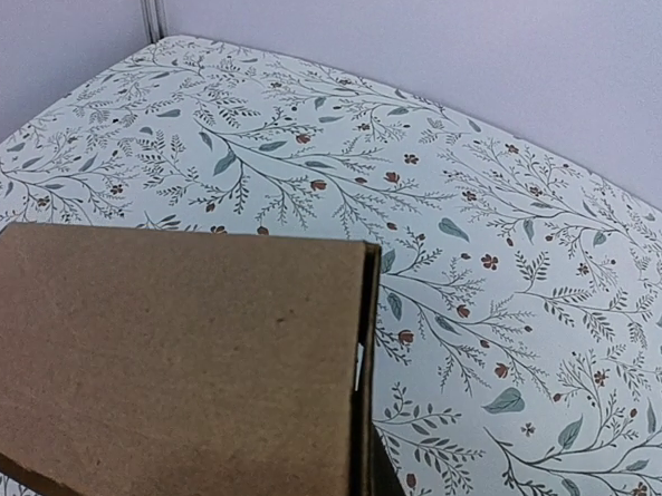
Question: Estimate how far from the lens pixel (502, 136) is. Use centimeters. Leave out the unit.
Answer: 44.1

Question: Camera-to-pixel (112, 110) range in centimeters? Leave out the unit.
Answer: 42.3

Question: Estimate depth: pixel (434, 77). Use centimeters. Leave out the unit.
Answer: 45.7

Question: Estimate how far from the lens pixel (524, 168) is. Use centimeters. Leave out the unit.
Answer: 40.2

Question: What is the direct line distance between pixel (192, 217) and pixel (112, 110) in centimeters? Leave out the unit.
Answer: 24.8

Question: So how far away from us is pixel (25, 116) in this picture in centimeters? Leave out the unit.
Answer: 43.5

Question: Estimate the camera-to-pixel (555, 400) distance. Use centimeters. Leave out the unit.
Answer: 23.8

